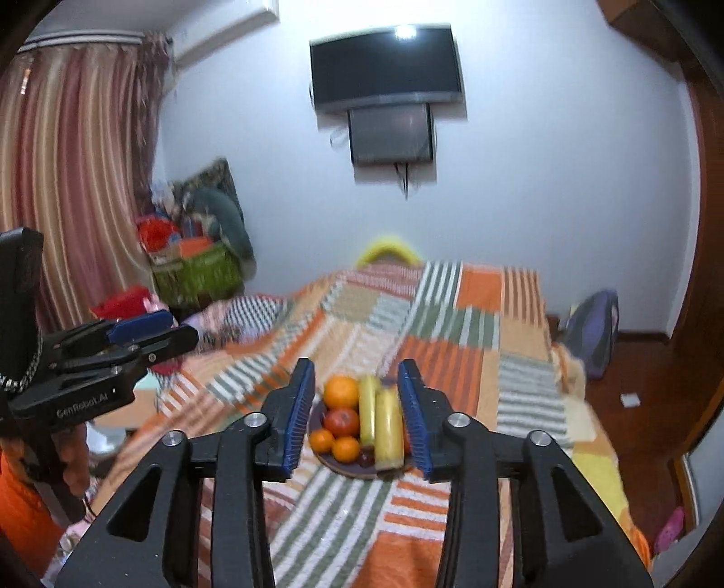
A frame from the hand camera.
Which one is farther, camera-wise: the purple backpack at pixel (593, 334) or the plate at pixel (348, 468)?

purple backpack

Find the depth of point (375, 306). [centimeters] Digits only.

65.0

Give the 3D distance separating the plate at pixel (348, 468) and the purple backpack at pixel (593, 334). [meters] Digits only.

1.379

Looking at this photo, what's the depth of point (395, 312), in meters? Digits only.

0.639

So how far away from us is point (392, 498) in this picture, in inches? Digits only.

10.7

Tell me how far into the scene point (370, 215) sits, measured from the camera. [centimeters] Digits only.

140.6

